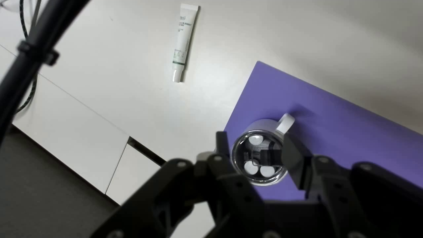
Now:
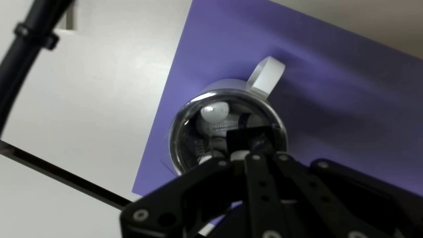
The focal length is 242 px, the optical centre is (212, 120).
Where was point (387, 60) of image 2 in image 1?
[365, 118]
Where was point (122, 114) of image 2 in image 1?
[203, 131]
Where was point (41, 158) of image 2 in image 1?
[151, 151]
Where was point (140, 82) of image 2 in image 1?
[216, 114]
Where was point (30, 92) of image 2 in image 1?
[154, 113]
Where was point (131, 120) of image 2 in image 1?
[207, 135]
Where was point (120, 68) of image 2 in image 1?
[205, 106]
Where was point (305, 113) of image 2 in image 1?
[312, 144]
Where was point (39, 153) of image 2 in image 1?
[151, 148]
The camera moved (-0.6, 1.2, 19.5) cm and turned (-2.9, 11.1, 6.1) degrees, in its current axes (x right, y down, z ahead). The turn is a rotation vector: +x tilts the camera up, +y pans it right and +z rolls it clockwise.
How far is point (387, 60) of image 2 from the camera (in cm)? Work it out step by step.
Same point in image 1: (365, 118)
Lens distortion: small
Without the rotation = (365, 118) rotated by (2.9, -11.1, -6.1) degrees = (305, 94)
Disparity in x = 305 − 387 = -82 px
Pixels from centre = 305 − 212 = 93 px
Depth = (focal length × move right − pixels from centre × move ahead) / disparity = (242 × (-0.6) − 93 × 19.5) / (-82) = (-145.2 − 1813.5) / (-82) = -1958.7 / (-82) = 23.9 cm
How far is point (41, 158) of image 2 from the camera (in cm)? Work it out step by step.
Same point in image 1: (151, 151)
Lens distortion: small
Without the rotation = (151, 151) rotated by (2.9, -11.1, -6.1) degrees = (102, 150)
Disparity in x = 102 − 41 = 61 px
Pixels from centre = 102 − 212 = -110 px
Depth = (focal length × move right − pixels from centre × move ahead) / disparity = (242 × (-0.6) − (-110) × 19.5) / 61 = (-145.2 − (-2145)) / 61 = 1999.8 / 61 = 32.8 cm
